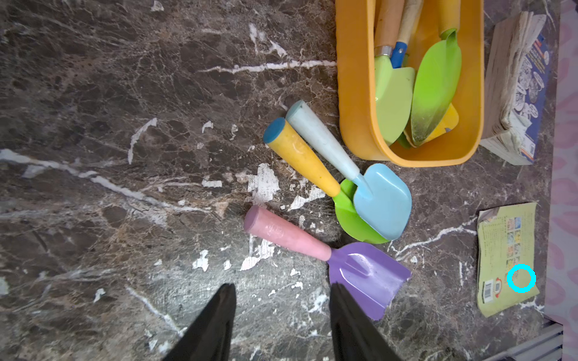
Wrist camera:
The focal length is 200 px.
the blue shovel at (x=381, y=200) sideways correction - Right: 12.3 centimeters.
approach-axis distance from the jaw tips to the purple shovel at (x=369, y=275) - 10.1 centimeters.
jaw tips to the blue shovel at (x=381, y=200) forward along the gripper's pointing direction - 15.0 centimeters.
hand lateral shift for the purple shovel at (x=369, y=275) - Right: 10.1 centimeters.
